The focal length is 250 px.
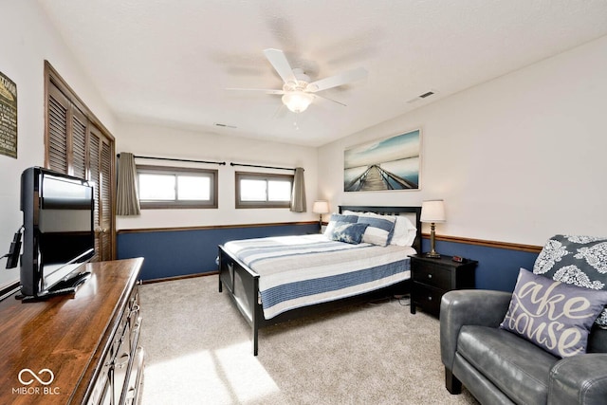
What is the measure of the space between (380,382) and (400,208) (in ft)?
7.68

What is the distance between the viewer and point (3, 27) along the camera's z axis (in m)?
1.27

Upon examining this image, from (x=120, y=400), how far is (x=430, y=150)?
3.63m

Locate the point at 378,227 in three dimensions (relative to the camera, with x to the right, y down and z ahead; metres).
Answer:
(1.05, 0.34, 3.49)

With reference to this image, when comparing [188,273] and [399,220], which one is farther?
[188,273]

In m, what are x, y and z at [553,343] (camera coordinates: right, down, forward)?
(1.34, 0.76, 1.34)

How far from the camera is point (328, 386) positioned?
5.87 feet

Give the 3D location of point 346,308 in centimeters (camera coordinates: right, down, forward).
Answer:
(53, 130, 307)

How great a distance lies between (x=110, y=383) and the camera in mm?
927

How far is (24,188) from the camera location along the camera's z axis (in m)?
1.04

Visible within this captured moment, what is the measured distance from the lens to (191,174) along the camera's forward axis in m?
4.41

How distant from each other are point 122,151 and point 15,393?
13.7ft

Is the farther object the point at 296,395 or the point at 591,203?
the point at 591,203

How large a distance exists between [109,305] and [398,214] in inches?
136

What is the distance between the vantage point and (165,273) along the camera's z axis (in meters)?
4.14

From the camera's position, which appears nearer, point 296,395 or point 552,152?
point 296,395

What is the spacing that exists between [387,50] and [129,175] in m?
3.90

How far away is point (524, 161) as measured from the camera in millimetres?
2414

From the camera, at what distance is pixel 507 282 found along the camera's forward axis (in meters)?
2.51

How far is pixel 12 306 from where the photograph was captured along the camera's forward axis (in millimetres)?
1038

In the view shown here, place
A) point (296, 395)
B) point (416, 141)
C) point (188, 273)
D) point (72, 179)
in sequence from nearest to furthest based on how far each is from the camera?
point (72, 179)
point (296, 395)
point (416, 141)
point (188, 273)

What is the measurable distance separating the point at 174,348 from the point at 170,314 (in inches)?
30.3

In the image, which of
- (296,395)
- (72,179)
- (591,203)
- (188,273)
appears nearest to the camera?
(72,179)
